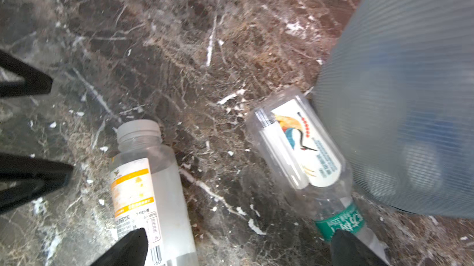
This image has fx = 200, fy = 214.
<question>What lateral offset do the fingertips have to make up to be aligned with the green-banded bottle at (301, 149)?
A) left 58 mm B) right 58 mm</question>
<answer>B)</answer>
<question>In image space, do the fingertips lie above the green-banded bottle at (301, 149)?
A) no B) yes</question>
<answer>A)</answer>
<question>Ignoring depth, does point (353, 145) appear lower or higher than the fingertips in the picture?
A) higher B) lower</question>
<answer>A)</answer>
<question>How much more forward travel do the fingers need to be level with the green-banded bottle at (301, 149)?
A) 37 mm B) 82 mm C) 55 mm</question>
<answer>B)</answer>
